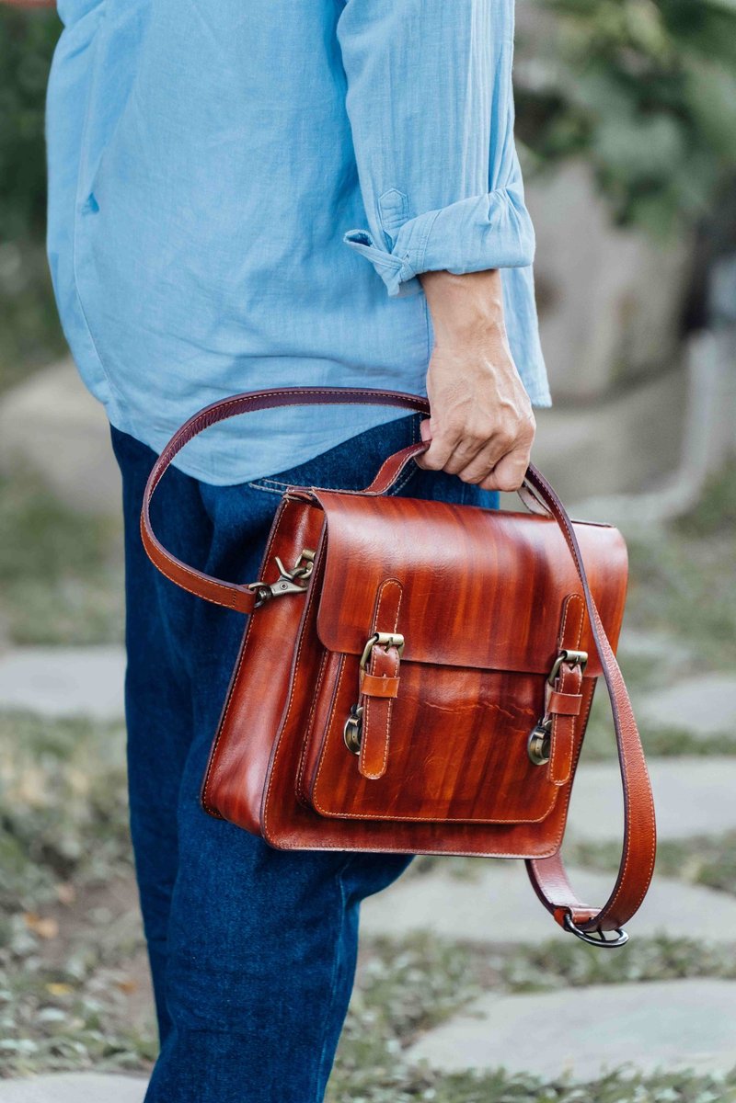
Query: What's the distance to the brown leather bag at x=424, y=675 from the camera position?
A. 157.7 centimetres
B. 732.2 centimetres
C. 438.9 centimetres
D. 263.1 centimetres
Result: A
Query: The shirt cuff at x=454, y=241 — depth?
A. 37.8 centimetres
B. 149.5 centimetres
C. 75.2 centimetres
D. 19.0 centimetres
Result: B
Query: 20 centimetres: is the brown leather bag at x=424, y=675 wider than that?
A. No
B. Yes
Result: B
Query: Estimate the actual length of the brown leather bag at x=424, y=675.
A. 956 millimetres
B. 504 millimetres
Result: B
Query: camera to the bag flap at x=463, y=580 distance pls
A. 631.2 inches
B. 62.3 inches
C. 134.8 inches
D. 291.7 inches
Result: B
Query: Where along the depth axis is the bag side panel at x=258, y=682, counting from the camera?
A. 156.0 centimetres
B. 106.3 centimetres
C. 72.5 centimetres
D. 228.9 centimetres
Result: A
